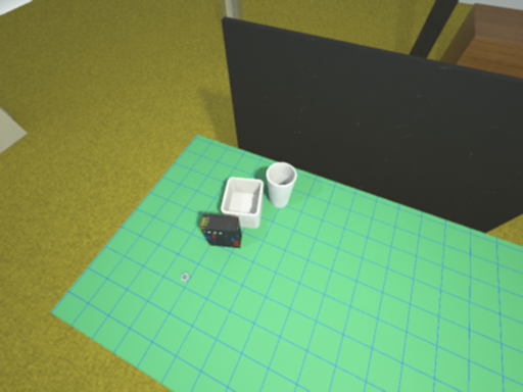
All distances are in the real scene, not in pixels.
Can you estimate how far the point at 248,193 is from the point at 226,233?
Roughly 17.0 centimeters.
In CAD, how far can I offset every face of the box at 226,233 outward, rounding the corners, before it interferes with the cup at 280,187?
Roughly 10.2 centimeters.
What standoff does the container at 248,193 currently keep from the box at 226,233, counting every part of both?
Roughly 2.2 centimeters.
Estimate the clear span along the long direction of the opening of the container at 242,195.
Roughly 9.0 centimeters.
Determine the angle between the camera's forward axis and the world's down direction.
Roughly 32 degrees.
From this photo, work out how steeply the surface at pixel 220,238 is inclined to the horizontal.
Roughly 90 degrees.
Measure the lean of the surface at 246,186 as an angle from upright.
Roughly 0 degrees.
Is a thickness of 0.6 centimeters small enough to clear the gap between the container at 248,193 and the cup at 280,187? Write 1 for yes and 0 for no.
1
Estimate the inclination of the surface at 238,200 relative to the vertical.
Roughly 90 degrees.
